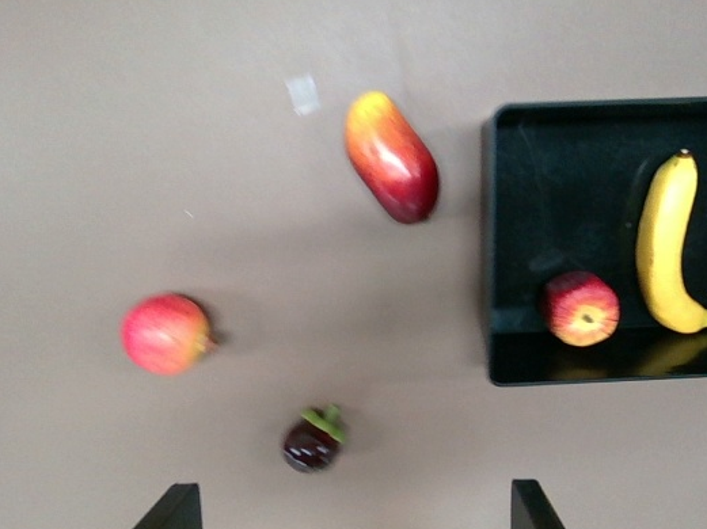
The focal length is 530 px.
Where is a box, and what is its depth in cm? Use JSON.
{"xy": [570, 167], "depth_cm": 51.0}
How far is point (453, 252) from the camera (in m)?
0.54
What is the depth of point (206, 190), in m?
0.51
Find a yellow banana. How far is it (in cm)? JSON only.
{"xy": [669, 200], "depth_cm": 49.0}
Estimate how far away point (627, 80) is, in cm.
48.6
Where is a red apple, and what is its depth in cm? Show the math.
Position in the image: (580, 305)
Endpoints: (568, 272), (592, 344)
Apparent size = √((592 − 568)² + (344 − 272)²) = 76 px
Actual size ≈ 7.3 cm
Distance from the camera = focal length × actual size ÷ apparent size = 530 × 7.3 ÷ 76 = 50.9 cm
